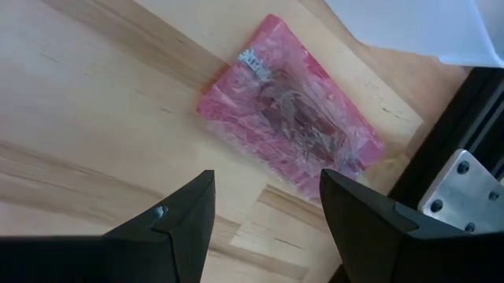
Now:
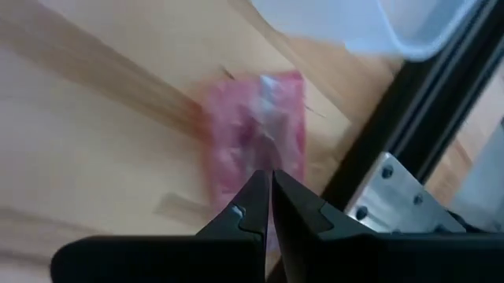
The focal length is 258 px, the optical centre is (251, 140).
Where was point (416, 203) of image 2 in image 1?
[490, 198]
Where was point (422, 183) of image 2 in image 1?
[498, 179]
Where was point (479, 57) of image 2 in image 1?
out of view
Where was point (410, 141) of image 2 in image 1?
[486, 137]
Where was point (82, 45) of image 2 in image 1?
[213, 68]
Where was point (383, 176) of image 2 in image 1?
[459, 172]
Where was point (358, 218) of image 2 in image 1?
[434, 212]
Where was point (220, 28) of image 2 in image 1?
[314, 45]
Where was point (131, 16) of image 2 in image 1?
[248, 42]
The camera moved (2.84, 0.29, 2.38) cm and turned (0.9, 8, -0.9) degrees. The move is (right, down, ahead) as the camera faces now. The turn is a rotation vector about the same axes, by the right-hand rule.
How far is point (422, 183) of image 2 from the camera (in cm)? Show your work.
Match in image 1: (498, 179)
Lens distortion: small
Without the rotation = (498, 179) rotated by (-0.9, -8, 0.9) degrees = (437, 182)
Disparity in x = 437 - 422 = 15 px
Pixels from centre = 437 - 251 = 186 px
Depth = (focal length * move right - pixels from centre * move ahead) / disparity = (258 * 2.84 - 186 * 2.38) / 15 = (732.72 - 442.68) / 15 = 290.04 / 15 = 19.3 cm
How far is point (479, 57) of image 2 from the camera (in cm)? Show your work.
Match in image 1: out of view, so can't triangulate
Depth ~ 18.0 cm
